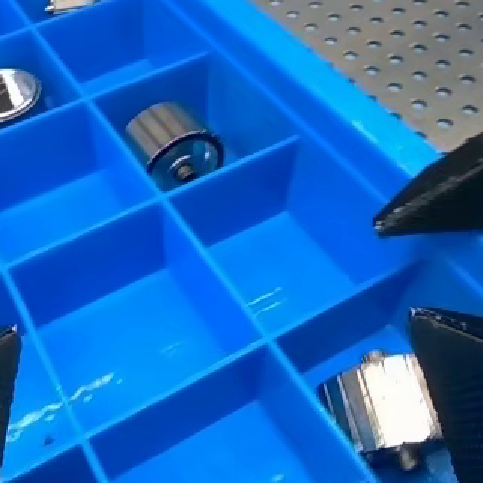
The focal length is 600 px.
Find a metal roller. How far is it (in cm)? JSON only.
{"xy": [178, 152], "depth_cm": 19.8}
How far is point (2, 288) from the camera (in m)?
0.17
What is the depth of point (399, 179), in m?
0.15
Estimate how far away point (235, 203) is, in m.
0.20
